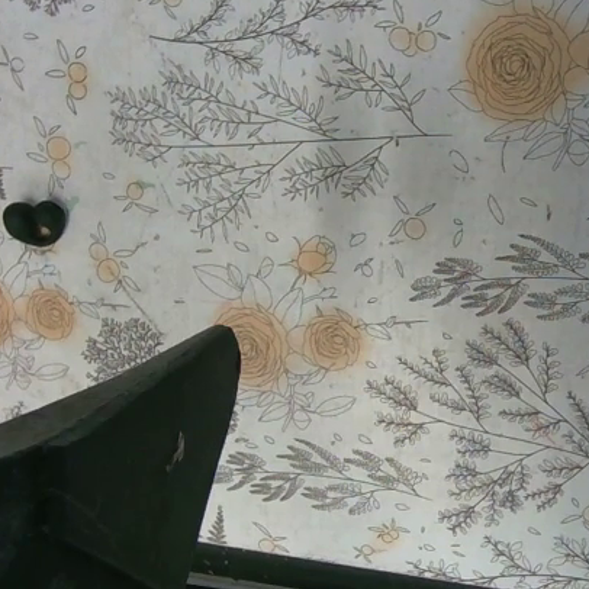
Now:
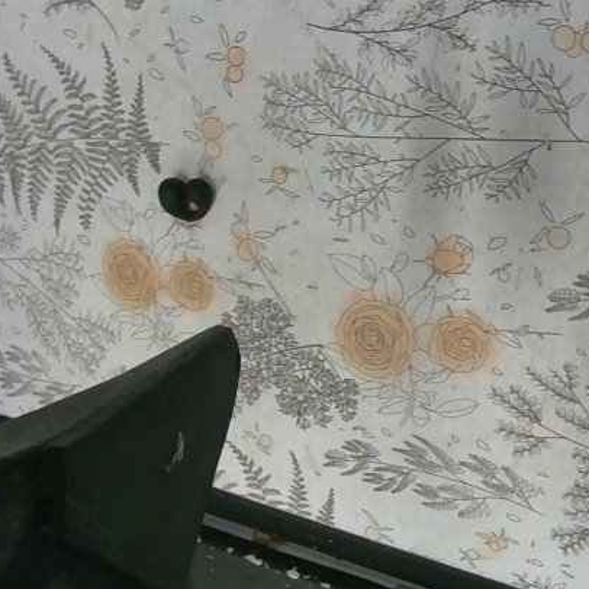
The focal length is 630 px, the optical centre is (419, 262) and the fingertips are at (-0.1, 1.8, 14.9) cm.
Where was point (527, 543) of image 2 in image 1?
[417, 529]
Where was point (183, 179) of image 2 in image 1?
[31, 203]
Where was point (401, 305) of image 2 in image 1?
[270, 310]
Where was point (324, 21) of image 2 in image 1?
[166, 32]
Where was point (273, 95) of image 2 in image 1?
[120, 109]
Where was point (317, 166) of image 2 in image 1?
[173, 178]
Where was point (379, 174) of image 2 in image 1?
[236, 182]
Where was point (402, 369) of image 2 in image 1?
[278, 373]
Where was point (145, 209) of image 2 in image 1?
out of view
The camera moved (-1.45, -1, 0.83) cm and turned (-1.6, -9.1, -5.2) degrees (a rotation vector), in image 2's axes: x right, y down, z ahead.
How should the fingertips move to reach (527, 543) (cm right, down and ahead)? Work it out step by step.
Match in image 1: (417, 529)
Lens distortion: small
Corrected for the turn = (417, 529) rotated by (1.6, 9.1, 5.2) degrees = (494, 514)
Shift in x = 494 - 527 = -33 px
Pixels from centre = 494 - 419 = 75 px
Depth = (focal length * move right - pixels from centre * move ahead) / shift = (630 * (-1.45) - 75 * 0.83) / (-33) = (-913.5 - 62.25) / (-33) = -975.75 / (-33) = 29.6 cm
Right of the camera = (x - centre x) * depth / focal length = (527 - 419) * 29.6 / 630 = 5.1 cm
Down from the camera = (y - centre y) * depth / focal length = (543 - 262) * 29.6 / 630 = 13.2 cm
From the fingertips = (right, down, depth) - fingertips = (5.1, 13.2, 29.6) - (-0.1, 1.8, 14.9) = (5.2, 11.4, 14.7) cm
Between the fingers? no
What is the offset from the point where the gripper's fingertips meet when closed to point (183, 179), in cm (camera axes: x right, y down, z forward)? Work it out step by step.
Match in image 1: (31, 203)
Lens distortion: small, but there's too little parallax to triangulate reliably
Estimated depth ≈ 31.5 cm
Right of the camera = (x - centre x) * depth / focal length = (183 - 419) * 31.5 / 630 = -11.8 cm
Down from the camera = (y - centre y) * depth / focal length = (179 - 262) * 31.5 / 630 = -4.2 cm
From the fingertips = (right, down, depth) - fingertips = (-11.8, -4.2, 31.5) - (-0.1, 1.8, 14.9) = (-11.7, -6.0, 16.6) cm
Between the fingers? no
